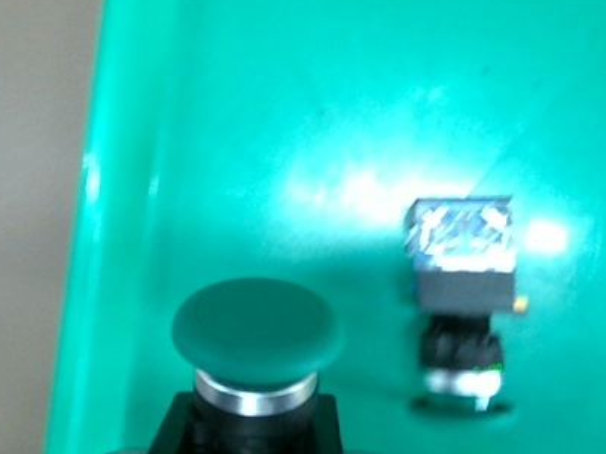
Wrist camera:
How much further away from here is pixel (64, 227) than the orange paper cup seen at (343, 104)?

Not in the image.

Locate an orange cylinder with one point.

Not in frame.

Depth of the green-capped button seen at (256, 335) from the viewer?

0.13 meters.

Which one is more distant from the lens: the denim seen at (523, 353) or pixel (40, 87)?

No denim in view.

